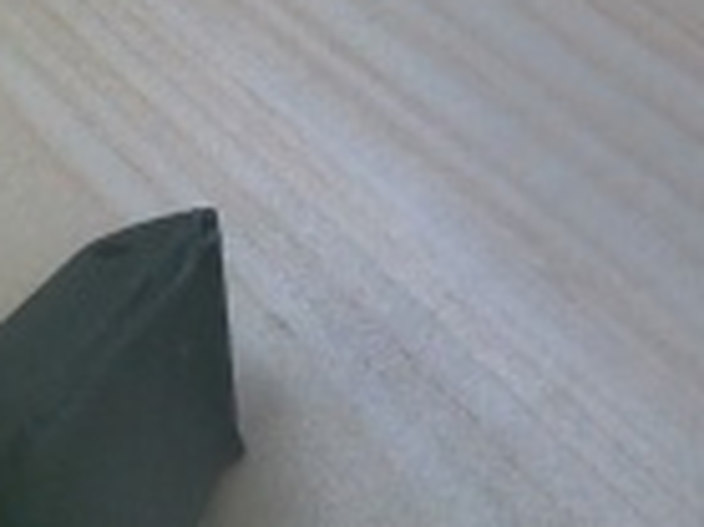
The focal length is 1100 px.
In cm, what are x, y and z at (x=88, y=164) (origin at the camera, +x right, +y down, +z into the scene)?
(-2.8, -1.1, 12.4)

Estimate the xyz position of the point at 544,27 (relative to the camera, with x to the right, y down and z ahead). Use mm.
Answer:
(22, -27, 124)

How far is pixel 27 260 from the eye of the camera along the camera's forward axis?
0.119 meters

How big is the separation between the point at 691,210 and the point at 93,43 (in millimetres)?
70

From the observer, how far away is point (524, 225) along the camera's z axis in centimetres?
11.3

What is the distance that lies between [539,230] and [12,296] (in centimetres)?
5.4

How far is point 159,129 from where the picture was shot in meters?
0.125

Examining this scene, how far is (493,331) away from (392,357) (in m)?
0.010

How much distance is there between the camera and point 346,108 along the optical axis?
123mm

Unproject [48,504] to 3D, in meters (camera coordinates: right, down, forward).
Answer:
(-0.016, 0.013, 0.065)

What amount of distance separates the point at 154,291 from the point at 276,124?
4.7cm

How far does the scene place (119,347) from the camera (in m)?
0.073

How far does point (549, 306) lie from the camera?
0.356ft

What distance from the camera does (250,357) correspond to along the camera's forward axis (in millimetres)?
111

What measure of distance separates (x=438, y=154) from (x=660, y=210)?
2.5cm

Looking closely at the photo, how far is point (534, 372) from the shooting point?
0.347ft

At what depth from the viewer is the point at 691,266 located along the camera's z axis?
10.8cm
